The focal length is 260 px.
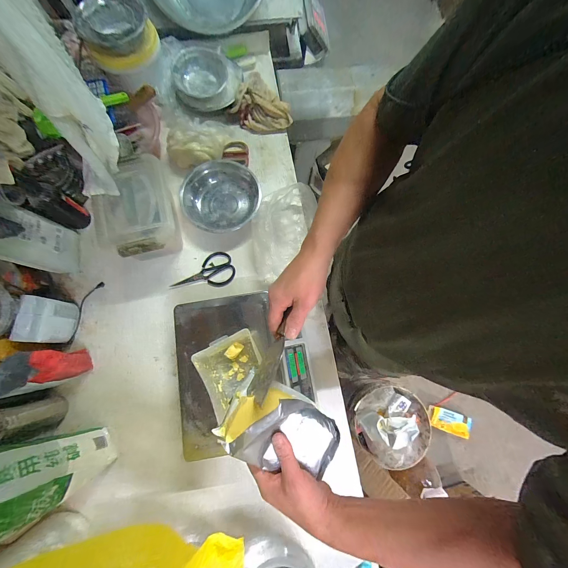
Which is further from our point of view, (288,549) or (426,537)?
(288,549)

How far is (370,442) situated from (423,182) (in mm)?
1111

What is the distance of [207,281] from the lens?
28.25 inches

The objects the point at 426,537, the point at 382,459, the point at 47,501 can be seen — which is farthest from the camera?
the point at 382,459

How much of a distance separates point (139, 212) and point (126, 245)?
9.0cm

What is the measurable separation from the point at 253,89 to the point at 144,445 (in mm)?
1050

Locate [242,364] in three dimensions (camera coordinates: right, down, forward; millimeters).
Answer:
(-91, 177, 559)

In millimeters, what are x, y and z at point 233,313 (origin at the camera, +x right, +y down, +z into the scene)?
(-115, 68, 588)

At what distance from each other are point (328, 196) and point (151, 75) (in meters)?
0.729

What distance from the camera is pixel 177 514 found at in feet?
1.939

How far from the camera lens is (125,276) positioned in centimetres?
71.3

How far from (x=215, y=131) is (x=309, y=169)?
2.136 feet

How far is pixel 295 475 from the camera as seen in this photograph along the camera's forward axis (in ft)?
1.097

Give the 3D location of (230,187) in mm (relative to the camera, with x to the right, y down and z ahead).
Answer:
(-166, -296, 787)

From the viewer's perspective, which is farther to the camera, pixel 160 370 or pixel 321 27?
pixel 321 27

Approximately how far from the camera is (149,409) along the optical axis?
0.651 metres

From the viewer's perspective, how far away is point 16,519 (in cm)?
42.4

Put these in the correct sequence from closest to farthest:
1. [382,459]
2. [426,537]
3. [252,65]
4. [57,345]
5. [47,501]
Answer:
[426,537], [47,501], [57,345], [252,65], [382,459]

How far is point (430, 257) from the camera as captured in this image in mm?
257

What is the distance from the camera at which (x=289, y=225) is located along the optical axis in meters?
0.718

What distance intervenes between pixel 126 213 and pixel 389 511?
0.737 m

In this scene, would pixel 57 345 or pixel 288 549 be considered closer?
pixel 288 549

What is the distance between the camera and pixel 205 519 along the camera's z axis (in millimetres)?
586
